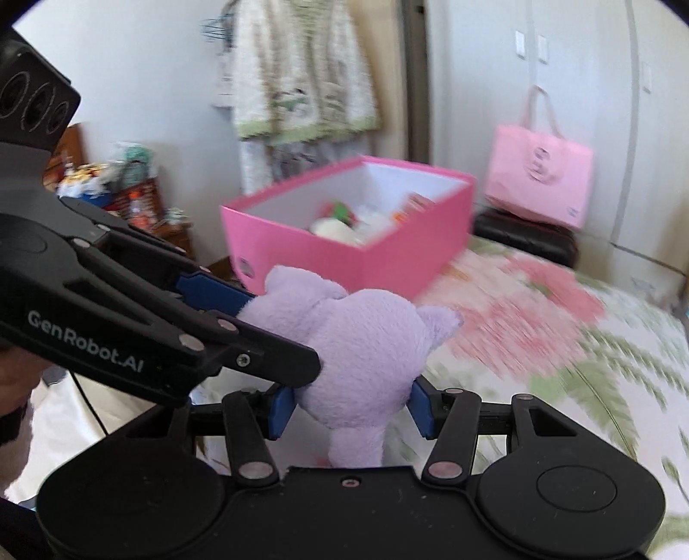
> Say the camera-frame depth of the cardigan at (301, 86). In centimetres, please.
approximately 87.1 centimetres
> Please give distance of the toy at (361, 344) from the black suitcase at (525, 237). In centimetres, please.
approximately 86.2 centimetres
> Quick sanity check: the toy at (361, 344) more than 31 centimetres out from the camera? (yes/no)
no
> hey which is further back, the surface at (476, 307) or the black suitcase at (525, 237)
the black suitcase at (525, 237)
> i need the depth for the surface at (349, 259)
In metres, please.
approximately 0.249 metres
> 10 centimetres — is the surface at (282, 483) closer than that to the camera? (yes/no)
yes
